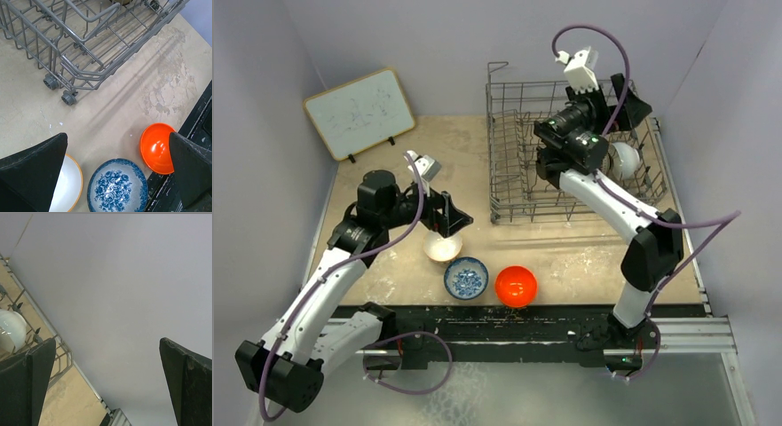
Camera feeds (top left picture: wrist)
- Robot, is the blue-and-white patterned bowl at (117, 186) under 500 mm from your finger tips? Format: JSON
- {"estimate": true}
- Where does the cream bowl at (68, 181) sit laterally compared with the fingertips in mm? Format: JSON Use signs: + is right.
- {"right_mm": -101}
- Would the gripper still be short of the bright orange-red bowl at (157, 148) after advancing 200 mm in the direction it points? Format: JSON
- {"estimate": false}
